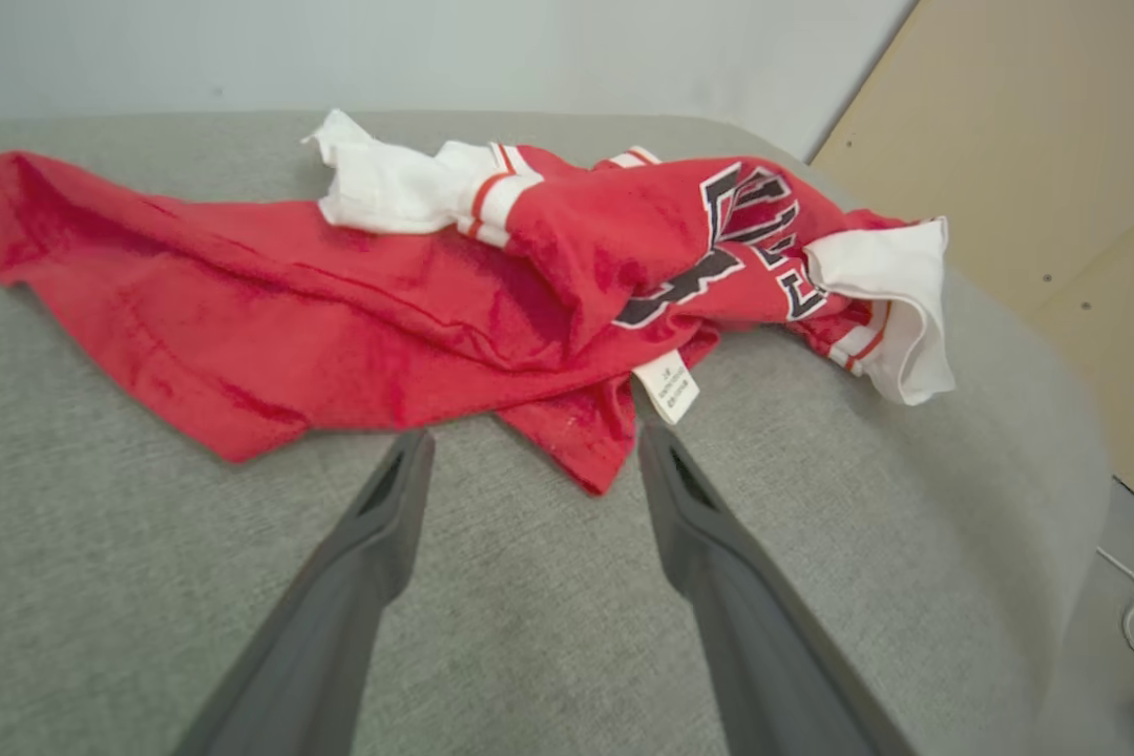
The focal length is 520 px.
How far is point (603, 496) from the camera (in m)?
0.162
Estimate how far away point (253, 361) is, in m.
0.144
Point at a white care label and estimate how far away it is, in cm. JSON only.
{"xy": [667, 379], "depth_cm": 19.0}
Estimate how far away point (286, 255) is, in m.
0.166
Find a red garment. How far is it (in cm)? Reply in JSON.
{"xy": [279, 323], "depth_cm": 15.4}
